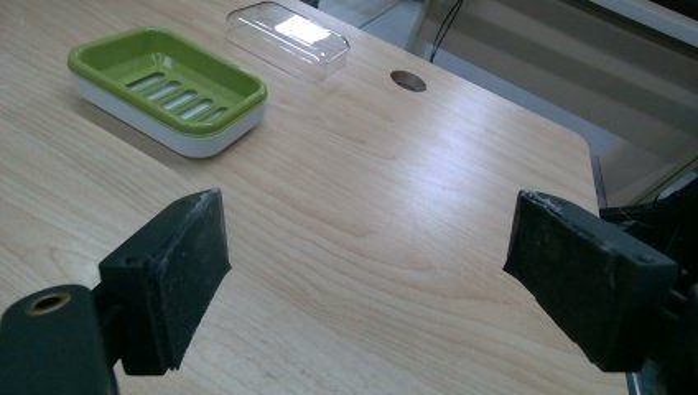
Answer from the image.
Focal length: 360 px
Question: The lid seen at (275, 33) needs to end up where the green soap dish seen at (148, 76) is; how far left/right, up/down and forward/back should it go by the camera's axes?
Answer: 90 mm left / 77 mm down / 90 mm back

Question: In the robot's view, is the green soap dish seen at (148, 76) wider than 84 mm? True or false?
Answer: True

